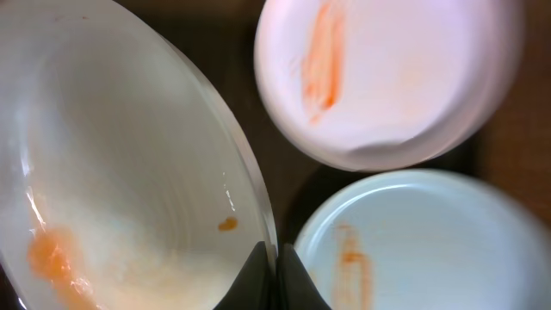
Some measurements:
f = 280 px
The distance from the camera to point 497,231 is 23.0 cm.
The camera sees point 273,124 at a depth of 25.7 cm.
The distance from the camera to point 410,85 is 24.4 cm.
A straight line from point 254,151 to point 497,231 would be 21.6 cm long.
